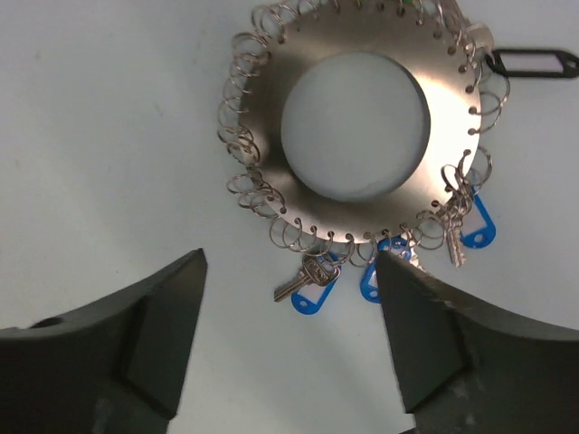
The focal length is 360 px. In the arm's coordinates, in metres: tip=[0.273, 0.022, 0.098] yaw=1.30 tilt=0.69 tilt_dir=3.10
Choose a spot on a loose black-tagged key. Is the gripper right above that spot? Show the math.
Loose black-tagged key: pixel (534, 63)
Spot straight below the gripper: (317, 215)
Gap right in the picture ≈ 0.123 m
Gap up in the picture ≈ 0.091 m
Picture right, in the arm's axes = (cos(yaw), sin(yaw)) = (cos(1.30), sin(1.30)) = (0.267, 0.964)
Picture up, in the arm's axes = (-sin(yaw), cos(yaw)) = (-0.964, 0.267)
Move = gap right × picture right + gap up × picture up = 0.123 × (0.267, 0.964) + 0.091 × (-0.964, 0.267) = (-0.055, 0.143) m
Target = tip + move = (0.273, 0.022) + (-0.055, 0.143) = (0.218, 0.165) m
Distance to move = √((-0.055)² + 0.143²) = 0.153 m
Lined up (within 0.02 m)? 0.153 ≥ 0.02, so no
